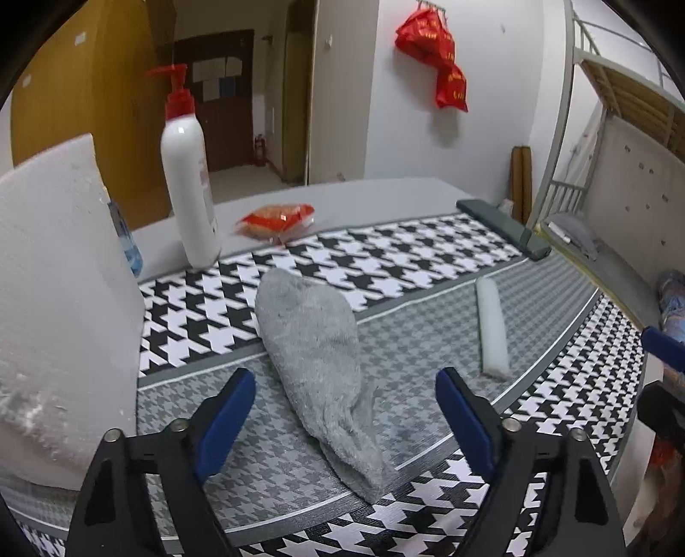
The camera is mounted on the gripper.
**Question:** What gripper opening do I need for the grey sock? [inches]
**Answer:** 1.6

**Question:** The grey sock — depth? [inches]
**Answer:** 5.6

